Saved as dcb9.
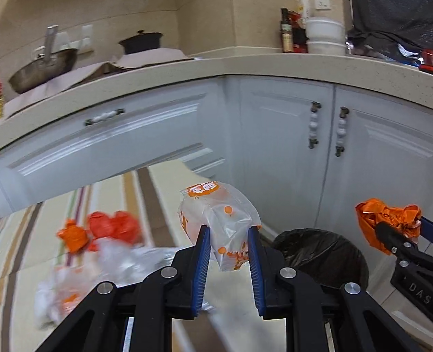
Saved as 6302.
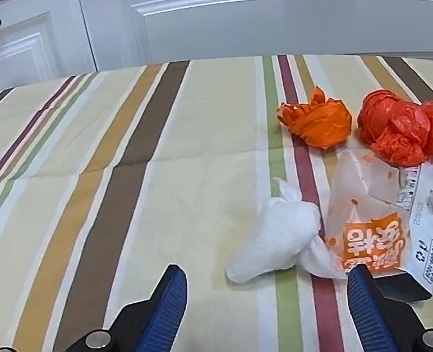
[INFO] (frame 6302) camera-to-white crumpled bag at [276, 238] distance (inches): 6.6
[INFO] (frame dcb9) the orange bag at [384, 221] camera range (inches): 5.7
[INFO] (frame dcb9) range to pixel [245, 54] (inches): 29.5
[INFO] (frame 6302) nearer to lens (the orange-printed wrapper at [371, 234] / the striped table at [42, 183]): orange-printed wrapper
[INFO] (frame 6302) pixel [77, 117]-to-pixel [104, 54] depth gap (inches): 6.8
